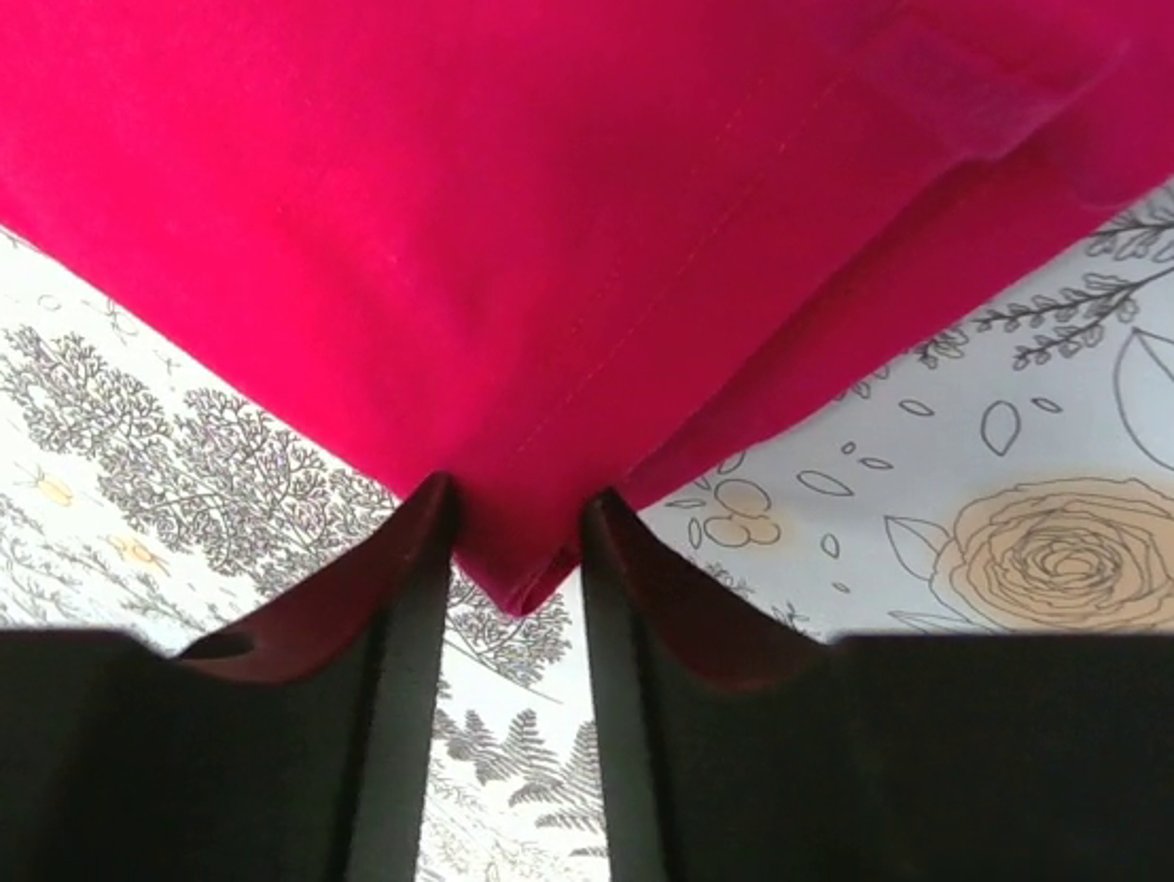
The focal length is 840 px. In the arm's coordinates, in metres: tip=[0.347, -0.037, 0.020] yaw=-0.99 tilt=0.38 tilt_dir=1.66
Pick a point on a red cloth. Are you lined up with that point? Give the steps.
Red cloth: pixel (543, 177)
Spot straight below the gripper: (514, 489)
Offset right in the picture ~ 0.004 m
Offset up in the picture ~ 0.061 m
Picture right, in the arm's axes = (cos(yaw), sin(yaw)) = (cos(-0.99), sin(-0.99)) = (0.549, -0.836)
Picture up, in the arm's axes = (-sin(yaw), cos(yaw)) = (0.836, 0.549)
Move = offset right * picture right + offset up * picture up = 0.004 * (0.549, -0.836) + 0.061 * (0.836, 0.549) = (0.053, 0.030) m
Goal = tip + move = (0.347, -0.037) + (0.053, 0.030) = (0.400, -0.007) m
Distance to move = sqrt(0.053**2 + 0.030**2) = 0.061 m
Lined up (within 0.02 m)? 0.061 >= 0.02, so no
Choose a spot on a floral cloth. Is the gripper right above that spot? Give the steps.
Floral cloth: pixel (51, 469)
Spot straight below the gripper: (514, 489)
Offset right in the picture ~ -0.142 m
Offset up in the picture ~ -0.055 m (as if seen from straight overhead; perspective puts the point's pixel above the landing spot)
Picture right, in the arm's axes = (cos(yaw), sin(yaw)) = (cos(-0.99), sin(-0.99)) = (0.549, -0.836)
Picture up, in the arm's axes = (-sin(yaw), cos(yaw)) = (0.836, 0.549)
Move = offset right * picture right + offset up * picture up = -0.142 * (0.549, -0.836) + (-0.055) * (0.836, 0.549) = (-0.124, 0.089) m
Goal = tip + move = (0.347, -0.037) + (-0.124, 0.089) = (0.223, 0.052) m
Distance to move = sqrt((-0.124)**2 + 0.089**2) = 0.153 m
Lined up (within 0.02 m)? 0.153 >= 0.02, so no
